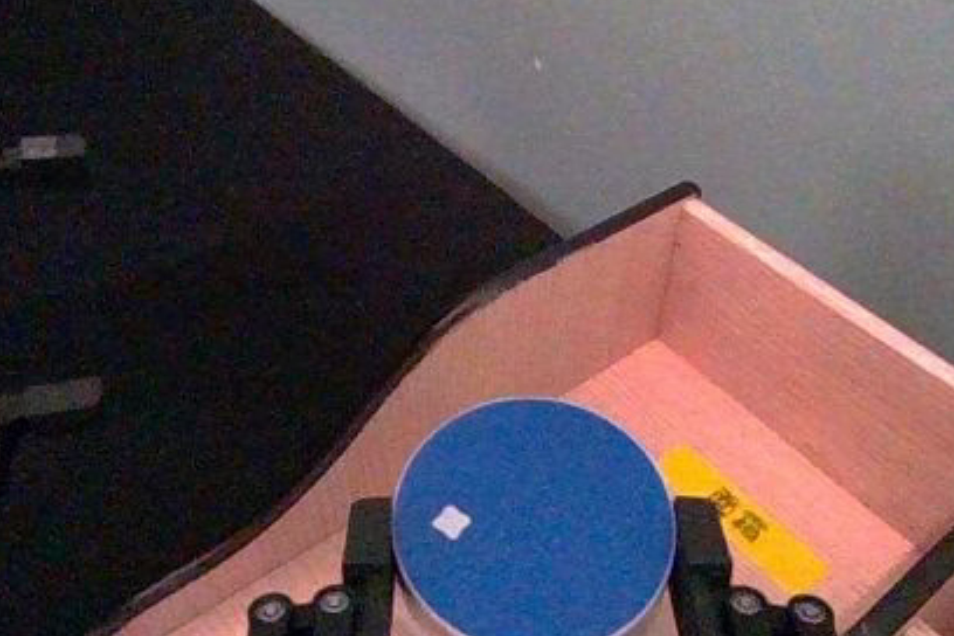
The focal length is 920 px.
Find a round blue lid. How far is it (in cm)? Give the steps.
Pixel: (529, 510)
Edge pixels: (393, 527), (672, 527)
Apparent size = 672 - 393 = 279 px
True size ≈ 4.5 cm
Distance from the camera = focal length * true size / apparent size = 920 * 4.5 / 279 = 14.8 cm
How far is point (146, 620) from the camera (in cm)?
20.6
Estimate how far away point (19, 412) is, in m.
0.223
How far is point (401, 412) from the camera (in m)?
0.225
